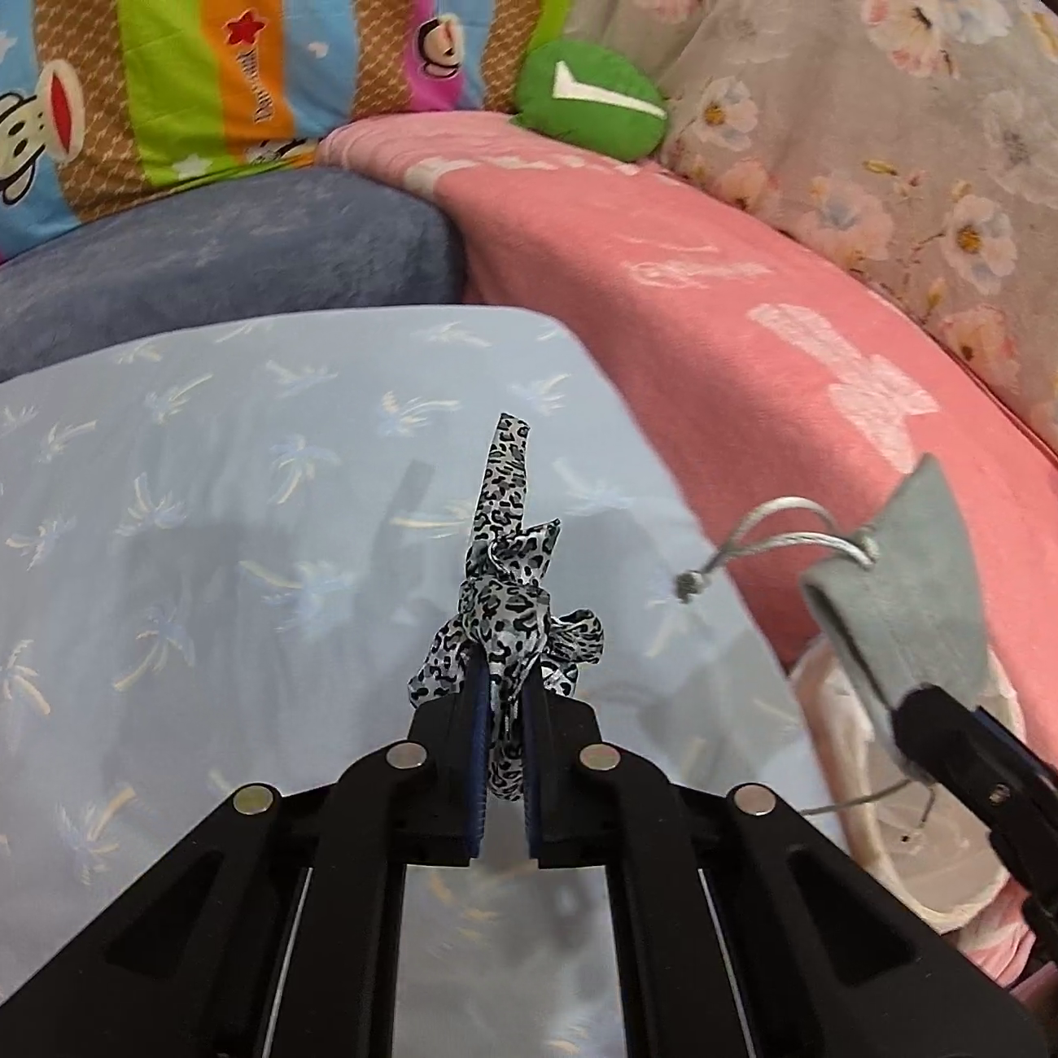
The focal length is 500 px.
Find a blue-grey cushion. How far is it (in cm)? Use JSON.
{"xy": [296, 240], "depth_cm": 47.7}
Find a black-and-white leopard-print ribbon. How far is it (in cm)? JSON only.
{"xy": [504, 615], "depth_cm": 12.1}
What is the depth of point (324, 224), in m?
0.502
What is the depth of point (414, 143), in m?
0.612
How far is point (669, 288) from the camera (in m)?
0.400
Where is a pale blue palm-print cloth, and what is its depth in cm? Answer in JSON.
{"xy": [156, 574], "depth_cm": 20.0}
